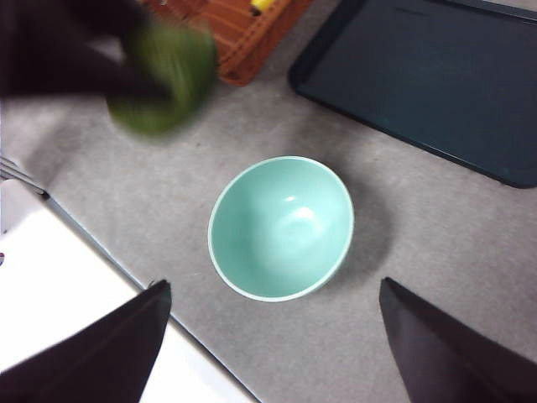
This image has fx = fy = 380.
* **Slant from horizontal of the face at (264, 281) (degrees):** 61
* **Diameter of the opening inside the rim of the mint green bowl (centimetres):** 11.3
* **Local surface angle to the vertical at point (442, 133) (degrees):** 89
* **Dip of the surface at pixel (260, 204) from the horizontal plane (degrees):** 58
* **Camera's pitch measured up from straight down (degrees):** 30
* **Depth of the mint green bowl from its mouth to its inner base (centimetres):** 5.3
